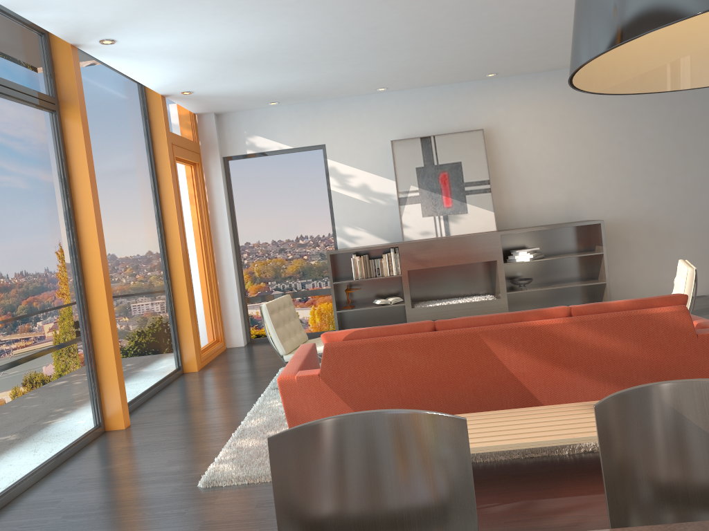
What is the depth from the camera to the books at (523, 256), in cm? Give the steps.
Opposite edges: (507, 257), (544, 256)
True size parallel to the image plane ≈ 45.5 cm
Size in pixels = √((544 − 507)² + (257 − 256)²) = 37 px
Focal length ≈ 610 px
Depth = focal length × true size / size in pixels = 610 × 45.5 / 37 = 750.1 cm
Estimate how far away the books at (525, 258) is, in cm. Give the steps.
Opposite edges: (507, 259), (544, 255)
True size parallel to the image plane ≈ 46.4 cm
Size in pixels = √((544 − 507)² + (259 − 255)²) = 37 px
Depth = focal length × true size / size in pixels = 610 × 46.4 / 37 = 765.0 cm
